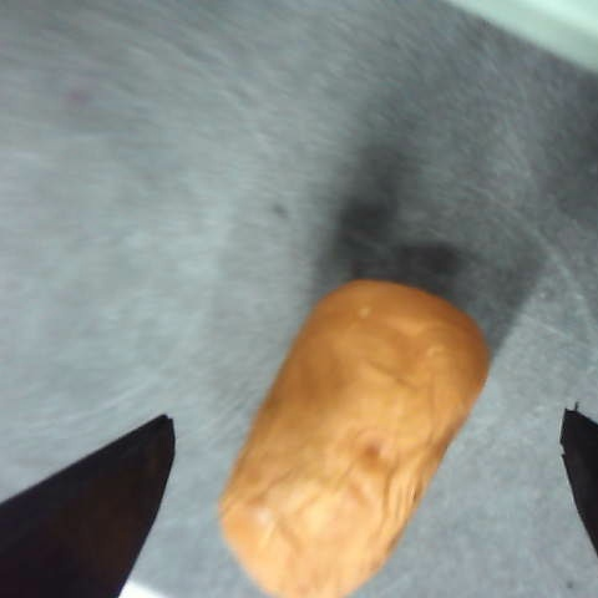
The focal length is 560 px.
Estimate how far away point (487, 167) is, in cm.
15.6
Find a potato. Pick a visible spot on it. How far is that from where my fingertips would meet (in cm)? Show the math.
Where the fingertips would meet: at (371, 432), depth ≈ 12.3 cm
Potato: at (355, 430), depth ≈ 12.4 cm
Forward = object depth − fingertip depth = 12.4 − 12.3 = 0.1 cm
Right of the fingertips ≈ -0.4 cm
Down from the fingertips ≈ 0.0 cm
Distance = √(forward² + right² + down²) = √(0.1² + (-0.4)² + 0.0²) = 0.4 cm
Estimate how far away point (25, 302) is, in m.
0.181
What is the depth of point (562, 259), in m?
0.159
